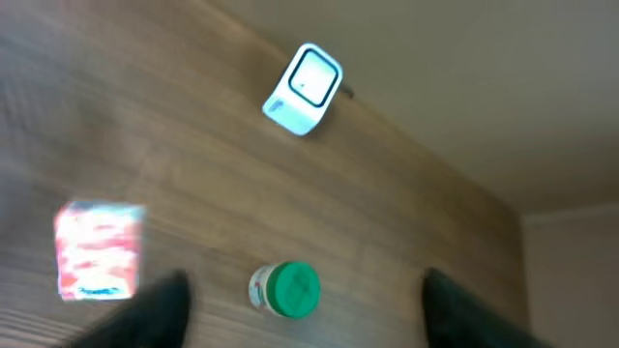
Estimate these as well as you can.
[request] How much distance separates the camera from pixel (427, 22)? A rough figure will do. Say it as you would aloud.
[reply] Forty-nine centimetres.
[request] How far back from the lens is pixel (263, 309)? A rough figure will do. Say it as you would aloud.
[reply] Forty-four centimetres.
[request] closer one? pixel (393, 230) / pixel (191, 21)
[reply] Pixel (191, 21).
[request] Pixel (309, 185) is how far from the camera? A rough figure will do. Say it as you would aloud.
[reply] Fifty-five centimetres.
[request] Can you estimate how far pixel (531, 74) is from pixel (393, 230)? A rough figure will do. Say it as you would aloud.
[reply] Thirty-six centimetres.
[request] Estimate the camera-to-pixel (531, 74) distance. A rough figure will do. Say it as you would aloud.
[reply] Fifty-two centimetres.
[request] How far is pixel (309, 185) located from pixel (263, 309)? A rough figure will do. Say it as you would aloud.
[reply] Twenty-one centimetres.
